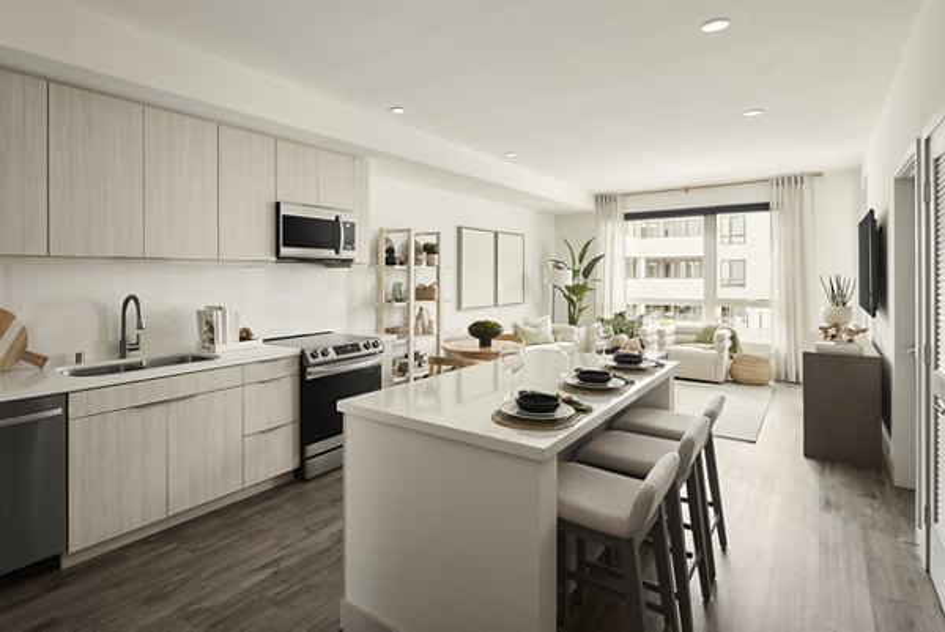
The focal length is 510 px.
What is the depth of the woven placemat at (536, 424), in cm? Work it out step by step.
Edge pixels: (491, 417), (577, 421)
Actual size ≈ 28.2 cm
Size in the image = √((577 - 491)² + (421 - 417)²) = 86 px
Distance = focal length · actual size / size in the image = 510 · 28.2 / 86 = 167.2 cm
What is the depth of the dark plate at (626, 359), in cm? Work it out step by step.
Edge pixels: (613, 358), (643, 358)
Actual size ≈ 16.0 cm
Size in the image = 643 - 613 = 30 px
Distance = focal length · actual size / size in the image = 510 · 16.0 / 30 = 272.0 cm
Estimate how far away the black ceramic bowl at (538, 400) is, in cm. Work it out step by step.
Edge pixels: (515, 398), (559, 406)
Actual size ≈ 15.4 cm
Size in the image = √((559 - 515)² + (406 - 398)²) = 45 px
Distance = focal length · actual size / size in the image = 510 · 15.4 / 45 = 174.5 cm
